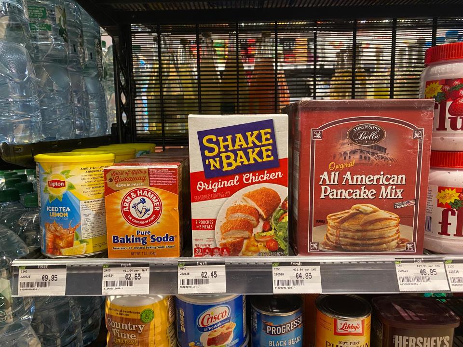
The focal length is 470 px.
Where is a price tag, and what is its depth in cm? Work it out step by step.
Position in the image: (421, 276)
Endpoints: (396, 274), (446, 279)
Apparent size = √((446 - 396)² + (279 - 274)²) = 50 px
True size ≈ 6.3 cm
Depth = focal length · true size / apparent size = 470 · 6.3 / 50 = 59.2 cm
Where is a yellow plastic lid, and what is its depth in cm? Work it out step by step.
Position in the image: (75, 156)
Endpoints: (34, 157), (114, 155)
Apparent size = √((114 - 34)² + (157 - 155)²) = 80 px
True size ≈ 10.4 cm
Depth = focal length · true size / apparent size = 470 · 10.4 / 80 = 61.1 cm
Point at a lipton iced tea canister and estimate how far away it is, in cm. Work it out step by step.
Position in the image: (72, 202)
Endpoints: (72, 256), (73, 152)
Apparent size = √((73 - 72)² + (256 - 152)²) = 104 px
True size ≈ 13.6 cm
Depth = focal length · true size / apparent size = 470 · 13.6 / 104 = 61.5 cm
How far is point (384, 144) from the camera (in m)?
0.590
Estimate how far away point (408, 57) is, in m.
0.869
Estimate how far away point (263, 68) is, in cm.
88.8
